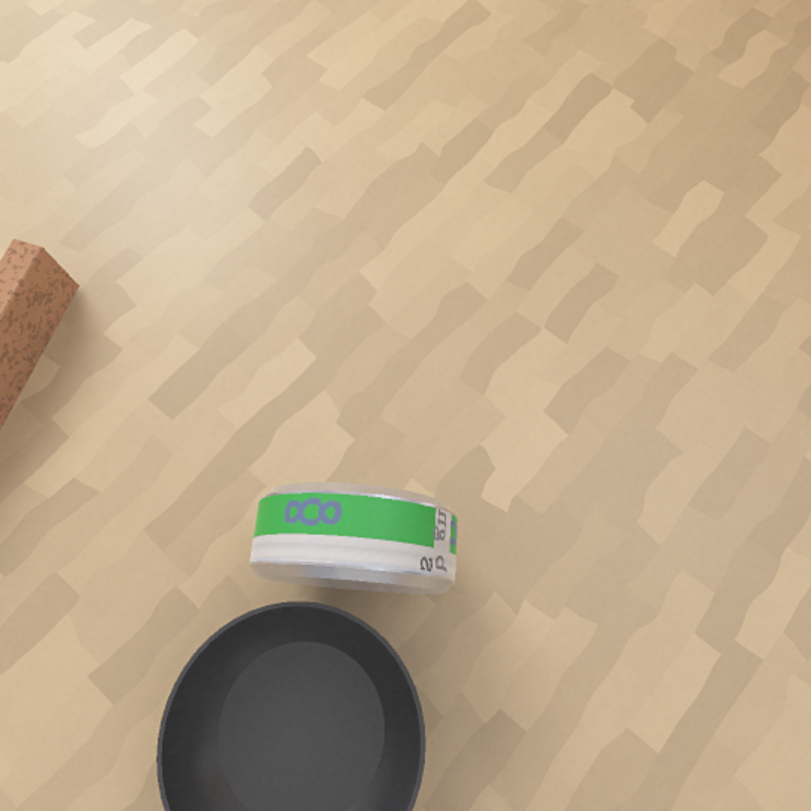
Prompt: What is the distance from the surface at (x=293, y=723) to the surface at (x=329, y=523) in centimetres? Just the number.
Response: 11.2

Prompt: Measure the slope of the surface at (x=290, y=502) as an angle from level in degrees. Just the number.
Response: 34

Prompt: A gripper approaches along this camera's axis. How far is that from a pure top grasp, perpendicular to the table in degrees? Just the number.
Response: 19

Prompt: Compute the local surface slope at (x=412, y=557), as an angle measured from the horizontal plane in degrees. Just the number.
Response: 34

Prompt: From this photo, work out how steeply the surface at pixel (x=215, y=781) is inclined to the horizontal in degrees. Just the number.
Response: 39

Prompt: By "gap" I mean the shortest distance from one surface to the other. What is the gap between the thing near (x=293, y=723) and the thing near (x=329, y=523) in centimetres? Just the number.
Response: 0.8

